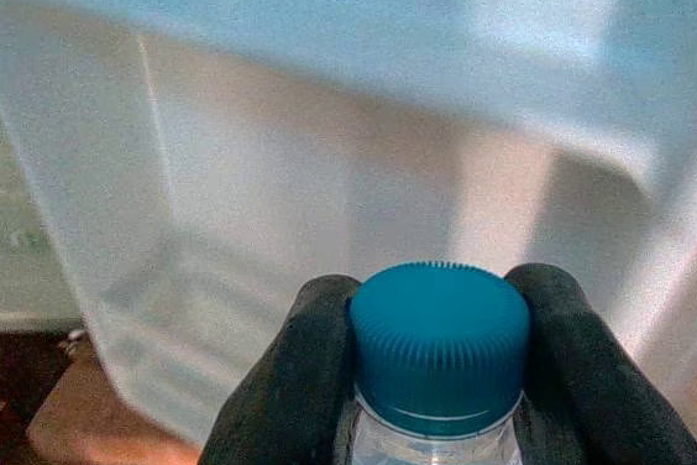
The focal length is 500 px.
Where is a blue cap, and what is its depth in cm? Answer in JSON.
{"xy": [440, 328], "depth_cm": 7.4}
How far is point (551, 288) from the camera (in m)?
0.083
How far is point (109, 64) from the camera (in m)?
0.292
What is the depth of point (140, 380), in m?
0.408
